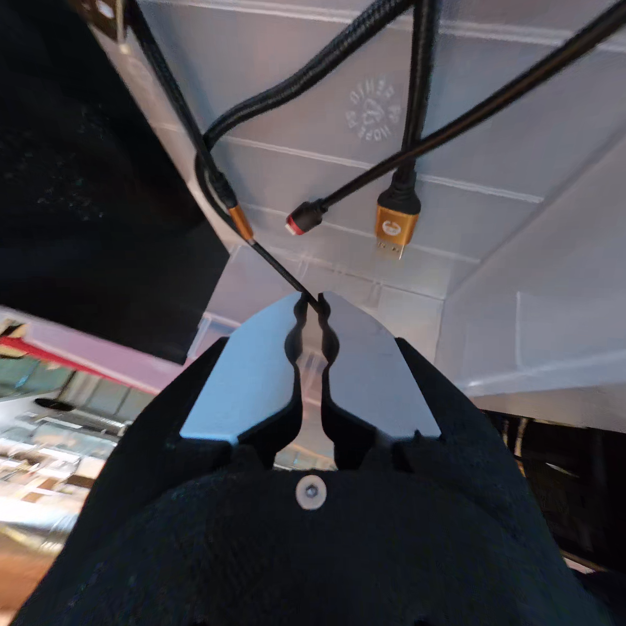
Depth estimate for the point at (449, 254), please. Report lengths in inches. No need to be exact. About 4 inches.
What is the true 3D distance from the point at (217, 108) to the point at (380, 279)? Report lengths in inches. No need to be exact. About 4 inches.
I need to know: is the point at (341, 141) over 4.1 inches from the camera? Nope.
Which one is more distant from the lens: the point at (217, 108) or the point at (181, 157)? The point at (181, 157).
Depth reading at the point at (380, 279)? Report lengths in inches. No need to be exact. About 6 inches.
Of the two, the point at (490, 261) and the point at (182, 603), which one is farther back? The point at (490, 261).
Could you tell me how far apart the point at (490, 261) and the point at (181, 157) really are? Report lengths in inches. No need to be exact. About 5 inches.
